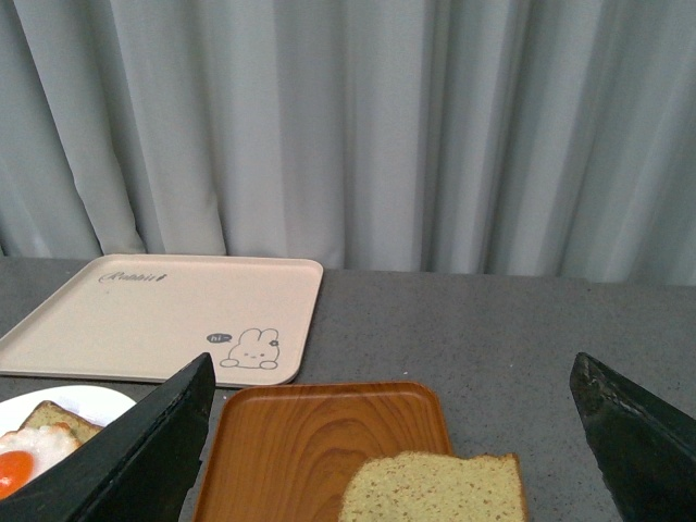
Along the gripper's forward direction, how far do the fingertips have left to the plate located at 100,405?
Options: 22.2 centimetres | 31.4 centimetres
22.2 centimetres
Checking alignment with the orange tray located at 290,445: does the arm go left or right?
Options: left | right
left
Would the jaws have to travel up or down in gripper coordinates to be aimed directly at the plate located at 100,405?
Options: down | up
down
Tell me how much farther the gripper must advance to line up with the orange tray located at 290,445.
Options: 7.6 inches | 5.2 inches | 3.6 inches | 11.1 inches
7.6 inches
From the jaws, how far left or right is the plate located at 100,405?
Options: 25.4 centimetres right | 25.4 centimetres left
25.4 centimetres left
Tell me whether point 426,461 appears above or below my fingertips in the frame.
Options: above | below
below
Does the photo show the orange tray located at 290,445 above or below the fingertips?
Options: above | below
below
